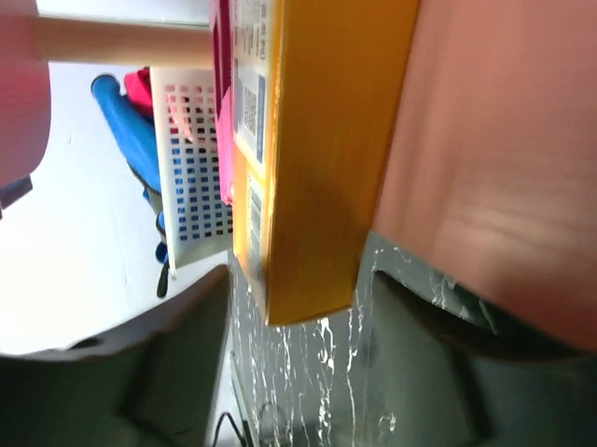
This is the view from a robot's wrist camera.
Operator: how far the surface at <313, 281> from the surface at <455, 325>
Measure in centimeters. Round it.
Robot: ~5cm.
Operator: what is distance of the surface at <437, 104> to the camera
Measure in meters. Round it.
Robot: ~0.09m.
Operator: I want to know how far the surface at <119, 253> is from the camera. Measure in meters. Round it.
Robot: ~0.77m.
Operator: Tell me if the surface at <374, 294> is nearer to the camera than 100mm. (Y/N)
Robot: N.
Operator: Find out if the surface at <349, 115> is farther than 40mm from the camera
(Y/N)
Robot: Y.
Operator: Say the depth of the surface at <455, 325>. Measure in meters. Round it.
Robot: ~0.08m.
